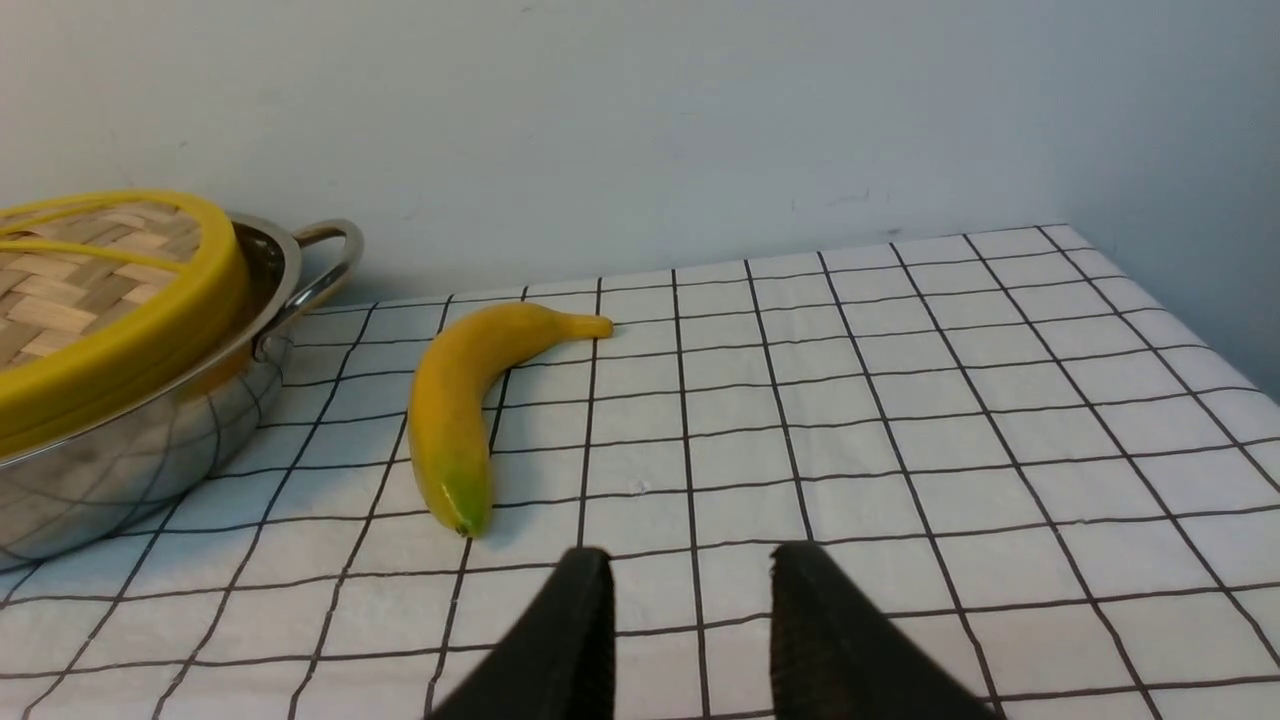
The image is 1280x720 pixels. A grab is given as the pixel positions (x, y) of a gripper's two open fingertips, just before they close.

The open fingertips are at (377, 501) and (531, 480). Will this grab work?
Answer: No

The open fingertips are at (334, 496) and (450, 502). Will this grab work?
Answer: No

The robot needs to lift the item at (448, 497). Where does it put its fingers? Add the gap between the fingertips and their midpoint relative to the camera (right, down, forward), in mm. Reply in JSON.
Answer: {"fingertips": [[399, 396], [523, 399]], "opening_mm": 67, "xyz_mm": [-101, 11, 462]}

